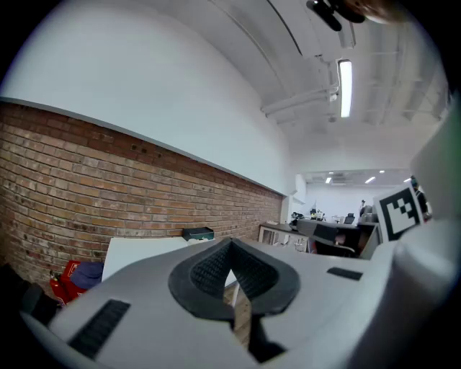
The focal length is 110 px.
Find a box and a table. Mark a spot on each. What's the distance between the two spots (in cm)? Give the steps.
Box: pixel (197, 234), depth: about 81.0 cm
Table: pixel (137, 252), depth: about 44.9 cm
Gap across the image: about 27.2 cm
Depth gap = 81.0 - 44.9 = 36.1 cm
Total distance = sqrt(gap across the image^2 + depth gap^2) = sqrt(27.2^2 + 36.1^2) = 45.2 cm
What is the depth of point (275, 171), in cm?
210.0
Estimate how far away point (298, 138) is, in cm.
298.2
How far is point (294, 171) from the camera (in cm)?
295.4
